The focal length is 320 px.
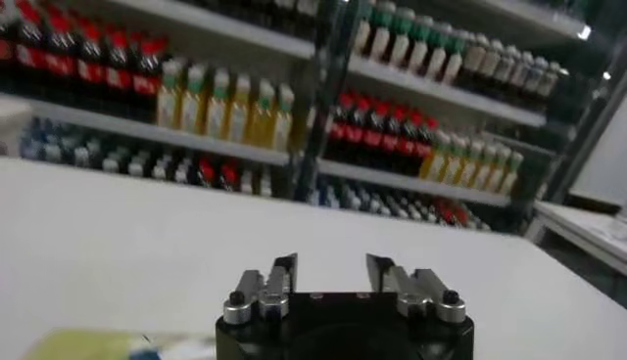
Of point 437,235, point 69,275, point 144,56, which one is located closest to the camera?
point 69,275

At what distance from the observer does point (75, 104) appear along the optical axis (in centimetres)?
92.3

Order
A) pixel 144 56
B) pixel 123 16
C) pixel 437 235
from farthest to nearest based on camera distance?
1. pixel 123 16
2. pixel 144 56
3. pixel 437 235

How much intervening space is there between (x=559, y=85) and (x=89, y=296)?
1.581m

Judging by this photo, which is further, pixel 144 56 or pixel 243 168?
pixel 243 168

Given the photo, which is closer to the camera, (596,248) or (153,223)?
(153,223)

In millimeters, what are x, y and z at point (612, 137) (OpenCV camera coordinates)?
(2057, -328, 2203)

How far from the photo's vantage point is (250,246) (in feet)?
1.509

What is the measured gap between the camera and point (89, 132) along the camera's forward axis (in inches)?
43.35

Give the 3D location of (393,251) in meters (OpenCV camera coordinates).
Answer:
(0.137, 0.115, 0.557)

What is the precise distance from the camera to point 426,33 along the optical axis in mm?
1076

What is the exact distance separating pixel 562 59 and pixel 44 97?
1.832 m

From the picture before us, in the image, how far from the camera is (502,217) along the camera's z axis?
4.659 ft

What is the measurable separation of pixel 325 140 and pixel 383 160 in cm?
30.3

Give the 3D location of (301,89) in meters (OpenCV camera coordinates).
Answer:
(-0.042, -0.323, 1.092)

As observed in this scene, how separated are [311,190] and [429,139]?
0.502m

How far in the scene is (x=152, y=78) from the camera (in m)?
0.941

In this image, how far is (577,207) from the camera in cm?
239.6

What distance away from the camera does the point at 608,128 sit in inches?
85.43

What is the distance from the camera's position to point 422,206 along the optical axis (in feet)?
4.666

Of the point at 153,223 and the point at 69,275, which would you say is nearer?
the point at 69,275

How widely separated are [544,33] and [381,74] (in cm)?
73.8

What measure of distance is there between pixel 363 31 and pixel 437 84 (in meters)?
0.321
